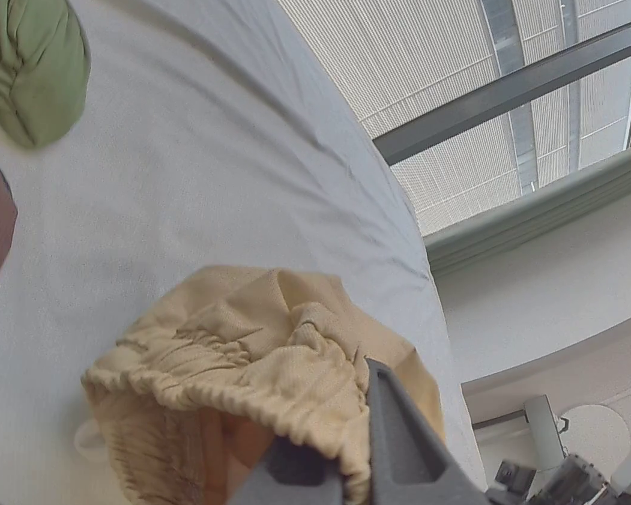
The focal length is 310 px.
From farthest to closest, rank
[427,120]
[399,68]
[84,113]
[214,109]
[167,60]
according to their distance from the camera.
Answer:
[427,120], [399,68], [214,109], [167,60], [84,113]

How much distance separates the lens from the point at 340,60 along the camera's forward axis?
3.711 feet

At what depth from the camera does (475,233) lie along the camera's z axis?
1761 mm

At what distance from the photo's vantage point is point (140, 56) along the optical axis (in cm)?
26.2

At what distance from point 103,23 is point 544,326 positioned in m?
2.297

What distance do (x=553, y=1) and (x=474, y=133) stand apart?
0.742 meters

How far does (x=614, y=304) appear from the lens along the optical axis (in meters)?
1.425

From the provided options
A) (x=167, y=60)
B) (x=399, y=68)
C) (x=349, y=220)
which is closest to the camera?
(x=167, y=60)

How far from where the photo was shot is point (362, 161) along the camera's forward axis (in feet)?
3.197

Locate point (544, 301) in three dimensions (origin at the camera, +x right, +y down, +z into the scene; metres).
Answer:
(1.457, 0.367, 1.700)

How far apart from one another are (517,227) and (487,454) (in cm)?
178.1

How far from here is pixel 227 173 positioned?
0.348 metres

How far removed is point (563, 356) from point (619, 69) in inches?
71.39

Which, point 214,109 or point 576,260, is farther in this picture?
point 576,260

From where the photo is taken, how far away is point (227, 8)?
0.455 meters

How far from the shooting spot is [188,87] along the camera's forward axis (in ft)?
1.047

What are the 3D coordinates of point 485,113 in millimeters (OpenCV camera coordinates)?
(769, -617, 1188)

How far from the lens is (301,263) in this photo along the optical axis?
42.6cm

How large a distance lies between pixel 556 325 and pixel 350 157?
1772 millimetres

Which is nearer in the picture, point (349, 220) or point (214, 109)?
point (214, 109)

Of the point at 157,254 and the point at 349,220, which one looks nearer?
the point at 157,254

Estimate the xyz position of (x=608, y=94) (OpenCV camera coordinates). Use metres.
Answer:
(1.609, -0.813, 1.114)

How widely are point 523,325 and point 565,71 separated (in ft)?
4.970
